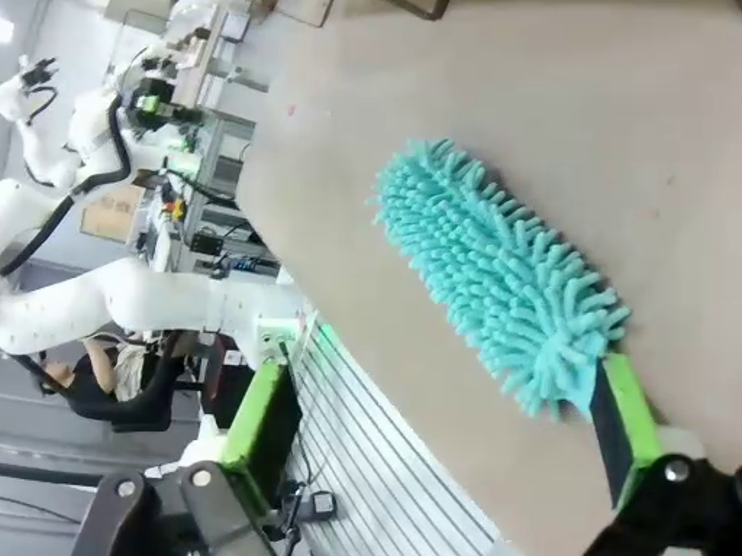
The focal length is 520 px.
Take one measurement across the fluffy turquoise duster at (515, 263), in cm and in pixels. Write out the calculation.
True size ≈ 10.7 cm
Edge pixels: (450, 322), (553, 230)
Apparent size = √((553 - 450)² + (322 - 230)²) = 138 px
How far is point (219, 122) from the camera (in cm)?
222.7
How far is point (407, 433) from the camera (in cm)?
70.7
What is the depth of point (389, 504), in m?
0.708
